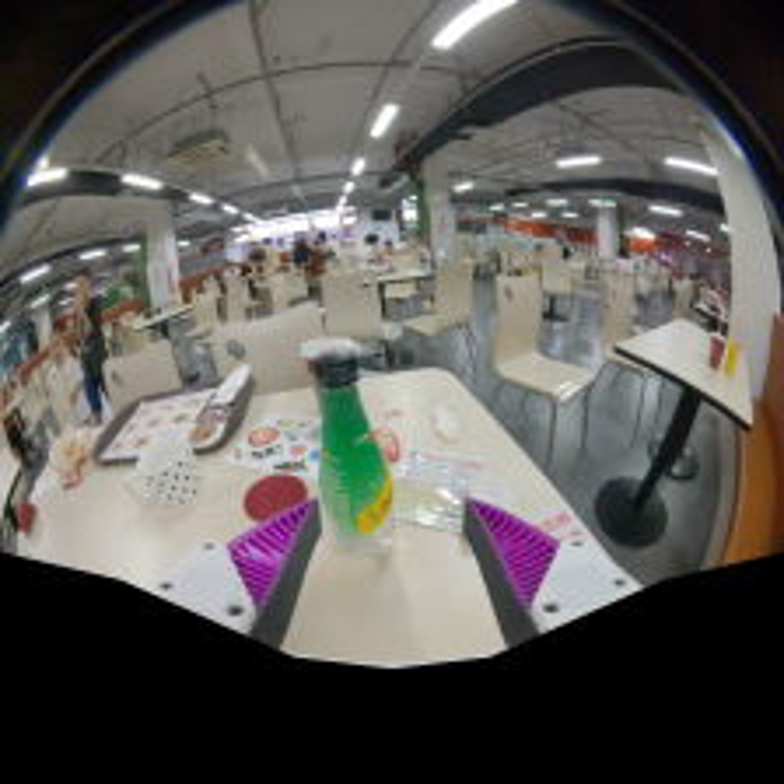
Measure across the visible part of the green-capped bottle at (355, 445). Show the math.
Physical span ≈ 3.8 cm
Endpoints: (322, 450), (377, 443)
Span in pixels = √((377 - 322)² + (450 - 443)²) = 55 px
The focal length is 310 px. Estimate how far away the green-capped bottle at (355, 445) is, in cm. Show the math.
Depth = focal length · physical span / span in pixels = 310 · 3.8 / 55 = 21.4 cm
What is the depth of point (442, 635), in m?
0.21
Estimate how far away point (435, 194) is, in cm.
545.2
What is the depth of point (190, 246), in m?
5.51
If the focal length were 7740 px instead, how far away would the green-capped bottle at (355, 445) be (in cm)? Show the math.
Depth = focal length · physical span / span in pixels = 7740 · 3.8 / 55 = 534.8 cm
